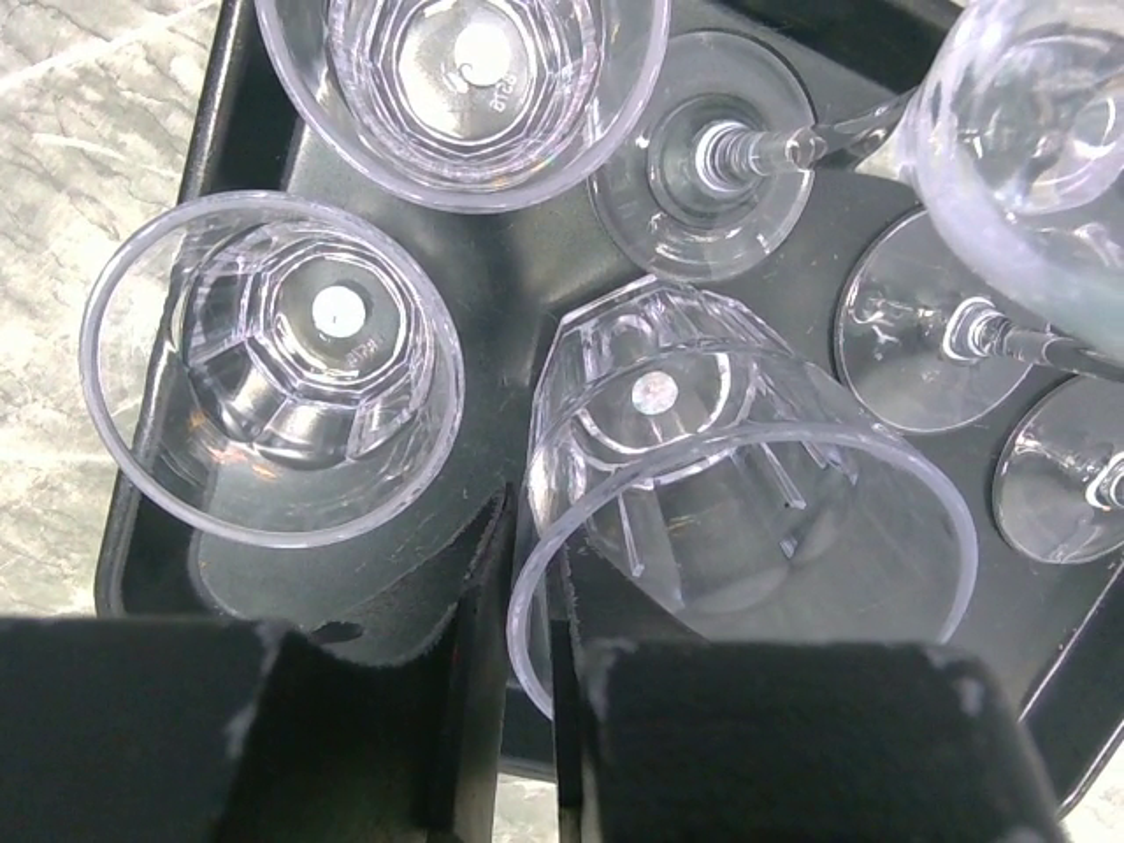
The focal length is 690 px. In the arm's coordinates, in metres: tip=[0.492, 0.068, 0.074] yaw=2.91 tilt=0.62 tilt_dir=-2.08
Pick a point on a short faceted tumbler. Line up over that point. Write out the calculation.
Short faceted tumbler: pixel (274, 369)
Spot straight below the gripper: (505, 431)
Error right in the picture ≈ -0.061 m
Error up in the picture ≈ 0.022 m
Picture right, in the arm's axes = (cos(yaw), sin(yaw)) = (cos(2.91), sin(2.91)) = (-0.973, 0.230)
Picture up, in the arm's axes = (-sin(yaw), cos(yaw)) = (-0.230, -0.973)
Move = error right × picture right + error up × picture up = -0.061 × (-0.973, 0.230) + 0.022 × (-0.230, -0.973) = (0.054, -0.035) m
New position = tip + move = (0.492, 0.068) + (0.054, -0.035) = (0.546, 0.033) m
Length of the move = √(0.054² + (-0.035)²) = 0.064 m
Lined up before moving (within 0.02 m)? 0.064 ≥ 0.02, so no
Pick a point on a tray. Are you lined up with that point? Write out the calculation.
Tray: pixel (510, 273)
Spot straight below the gripper: (505, 431)
Error right in the picture ≈ 0.003 m
Error up in the picture ≈ 0.046 m
Picture right, in the arm's axes = (cos(yaw), sin(yaw)) = (cos(2.91), sin(2.91)) = (-0.973, 0.230)
Picture up, in the arm's axes = (-sin(yaw), cos(yaw)) = (-0.230, -0.973)
Move = error right × picture right + error up × picture up = 0.003 × (-0.973, 0.230) + 0.046 × (-0.230, -0.973) = (-0.013, -0.044) m
New position = tip + move = (0.492, 0.068) + (-0.013, -0.044) = (0.479, 0.024) m
Length of the move = √((-0.013)² + (-0.044)²) = 0.046 m
Lined up (within 0.02 m)? 0.046 ≥ 0.02, so no
